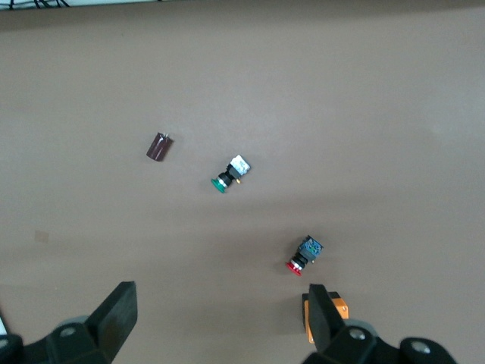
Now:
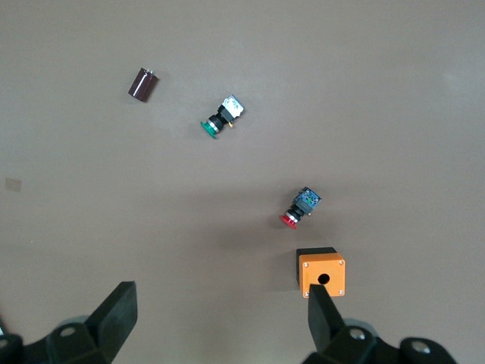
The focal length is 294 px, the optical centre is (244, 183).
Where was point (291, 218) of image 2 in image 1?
[295, 265]
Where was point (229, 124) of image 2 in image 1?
[236, 181]
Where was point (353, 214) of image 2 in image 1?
[354, 260]
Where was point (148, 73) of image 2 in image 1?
[163, 137]
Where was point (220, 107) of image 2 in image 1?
[229, 165]
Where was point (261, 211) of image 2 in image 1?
[267, 259]
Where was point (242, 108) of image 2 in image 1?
[248, 166]
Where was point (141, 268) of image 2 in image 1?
[155, 313]
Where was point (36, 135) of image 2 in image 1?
[64, 191]
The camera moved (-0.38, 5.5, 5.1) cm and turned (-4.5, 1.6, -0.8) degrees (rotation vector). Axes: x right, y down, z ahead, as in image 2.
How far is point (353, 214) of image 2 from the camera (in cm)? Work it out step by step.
Same point in image 1: (354, 260)
Lens distortion: small
With the camera's turn undone = (354, 260) rotated by (4.5, -1.6, 0.8) degrees = (342, 237)
Shift in y = 237 − 214 = 23 px
Pixels from centre = 237 − 183 = 54 px
Depth = (focal length × move down − pixels from centre × move ahead) / shift = (294 × 5.5 − 54 × 5.1) / 23 = (1617 − 275.4) / 23 = 1341.6 / 23 = 58.3 cm
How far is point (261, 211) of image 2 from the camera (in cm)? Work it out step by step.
Same point in image 1: (267, 259)
Lens distortion: small
With the camera's turn undone = (267, 259) rotated by (4.5, -1.6, 0.8) degrees = (258, 235)
Shift in y = 235 − 211 = 24 px
Pixels from centre = 235 − 183 = 52 px
Depth = (focal length × move down − pixels from centre × move ahead) / shift = (294 × 5.5 − 52 × 5.1) / 24 = (1617 − 265.2) / 24 = 1351.8 / 24 = 56.3 cm
